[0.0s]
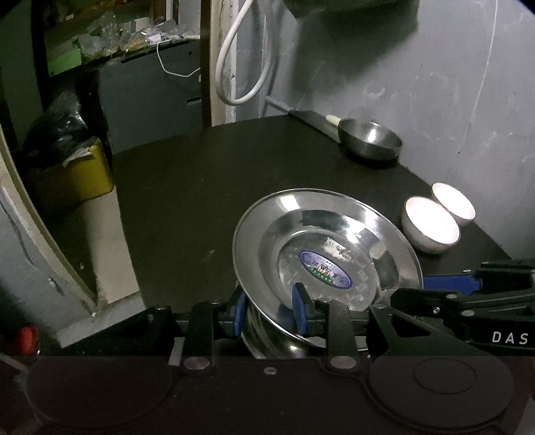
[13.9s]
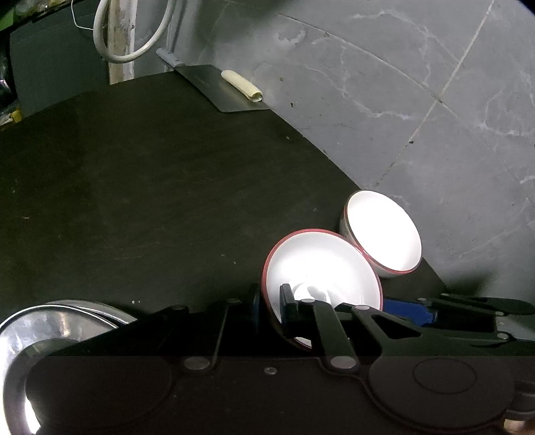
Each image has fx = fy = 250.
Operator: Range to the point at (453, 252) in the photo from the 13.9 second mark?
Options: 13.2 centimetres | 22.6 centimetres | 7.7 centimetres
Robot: 22.6 centimetres
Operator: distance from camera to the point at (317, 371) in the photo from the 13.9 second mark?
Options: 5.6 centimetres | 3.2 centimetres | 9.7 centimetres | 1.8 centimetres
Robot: 5.6 centimetres
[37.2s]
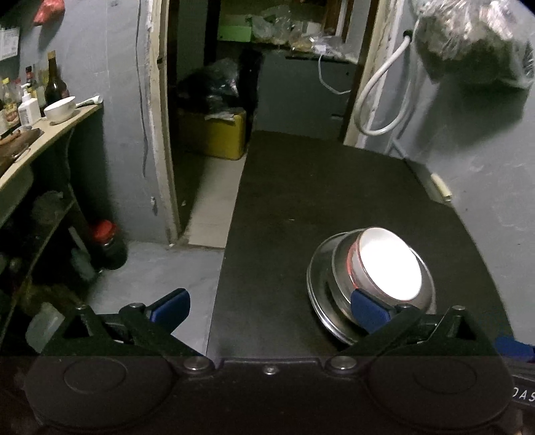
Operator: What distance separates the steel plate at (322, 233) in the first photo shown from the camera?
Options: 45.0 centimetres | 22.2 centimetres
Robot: 22.2 centimetres
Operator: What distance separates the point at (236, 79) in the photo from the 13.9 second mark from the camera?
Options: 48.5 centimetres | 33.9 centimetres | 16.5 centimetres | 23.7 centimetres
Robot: 33.9 centimetres
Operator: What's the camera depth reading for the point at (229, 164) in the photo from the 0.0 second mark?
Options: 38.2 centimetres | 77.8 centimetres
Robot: 38.2 centimetres
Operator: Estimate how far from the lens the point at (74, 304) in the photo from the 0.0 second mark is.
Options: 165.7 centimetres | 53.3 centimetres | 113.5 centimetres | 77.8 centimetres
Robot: 77.8 centimetres
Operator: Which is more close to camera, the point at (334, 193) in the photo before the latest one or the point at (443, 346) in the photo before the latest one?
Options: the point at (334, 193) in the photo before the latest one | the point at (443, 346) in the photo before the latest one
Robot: the point at (443, 346) in the photo before the latest one
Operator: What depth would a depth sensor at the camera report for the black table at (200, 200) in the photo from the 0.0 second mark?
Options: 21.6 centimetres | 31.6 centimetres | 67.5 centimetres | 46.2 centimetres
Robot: 31.6 centimetres
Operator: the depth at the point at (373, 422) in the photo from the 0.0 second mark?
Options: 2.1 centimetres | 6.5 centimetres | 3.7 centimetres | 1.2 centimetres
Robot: 3.7 centimetres
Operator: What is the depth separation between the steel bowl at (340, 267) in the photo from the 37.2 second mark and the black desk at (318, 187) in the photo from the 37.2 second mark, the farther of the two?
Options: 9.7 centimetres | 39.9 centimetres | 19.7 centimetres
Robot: 19.7 centimetres
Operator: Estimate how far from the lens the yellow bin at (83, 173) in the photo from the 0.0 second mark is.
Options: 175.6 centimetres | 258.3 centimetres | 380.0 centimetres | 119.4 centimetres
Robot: 119.4 centimetres
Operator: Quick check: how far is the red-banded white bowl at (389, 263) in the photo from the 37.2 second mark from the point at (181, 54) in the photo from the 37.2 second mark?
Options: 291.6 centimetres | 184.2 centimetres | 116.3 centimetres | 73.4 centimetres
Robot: 184.2 centimetres
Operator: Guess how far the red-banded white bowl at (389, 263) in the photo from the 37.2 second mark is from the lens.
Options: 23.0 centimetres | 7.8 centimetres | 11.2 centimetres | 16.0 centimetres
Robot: 23.0 centimetres
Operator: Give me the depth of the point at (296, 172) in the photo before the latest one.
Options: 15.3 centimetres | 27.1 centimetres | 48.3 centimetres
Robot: 27.1 centimetres
